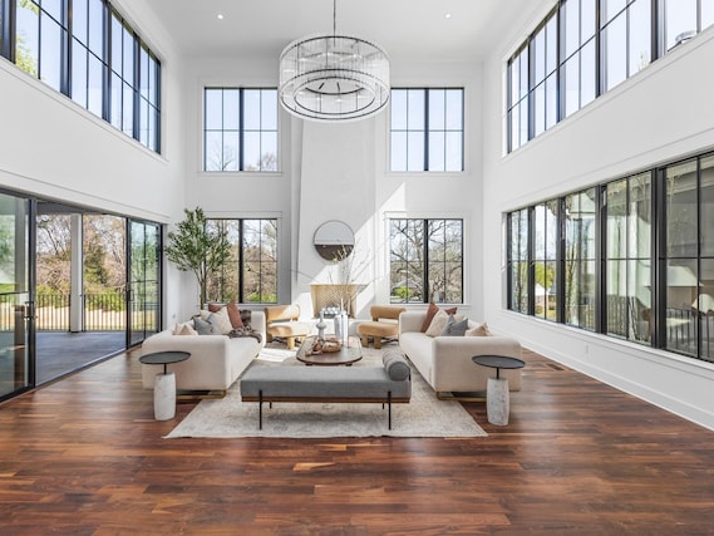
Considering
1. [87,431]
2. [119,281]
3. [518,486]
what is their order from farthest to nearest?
[119,281]
[87,431]
[518,486]

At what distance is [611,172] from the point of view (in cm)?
495

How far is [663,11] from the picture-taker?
4344mm

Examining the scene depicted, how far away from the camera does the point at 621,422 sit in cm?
383

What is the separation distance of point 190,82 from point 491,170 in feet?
21.4

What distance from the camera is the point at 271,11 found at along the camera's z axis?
711 cm

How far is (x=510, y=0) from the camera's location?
6870 mm

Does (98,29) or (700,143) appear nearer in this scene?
(700,143)

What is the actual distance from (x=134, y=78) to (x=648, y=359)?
27.2 feet

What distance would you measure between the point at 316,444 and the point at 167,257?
589cm

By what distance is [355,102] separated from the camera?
20.2 ft

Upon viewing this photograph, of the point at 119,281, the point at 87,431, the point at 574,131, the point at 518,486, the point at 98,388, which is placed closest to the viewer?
the point at 518,486

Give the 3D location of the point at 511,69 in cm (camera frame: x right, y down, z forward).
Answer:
(289, -373, 796)

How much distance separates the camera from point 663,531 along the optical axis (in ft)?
7.49

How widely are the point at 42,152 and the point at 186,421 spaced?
3429mm

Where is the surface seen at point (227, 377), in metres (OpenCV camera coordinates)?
(-1.36, 1.15, 4.33)

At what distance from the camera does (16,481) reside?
2.66m

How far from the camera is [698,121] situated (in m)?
3.82

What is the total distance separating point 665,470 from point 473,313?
236 inches

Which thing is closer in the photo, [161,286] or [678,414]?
[678,414]

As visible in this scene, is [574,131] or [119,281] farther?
[119,281]

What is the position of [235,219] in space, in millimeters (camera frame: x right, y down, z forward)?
(-2608, -1044, 8827)

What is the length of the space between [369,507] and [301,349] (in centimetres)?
272
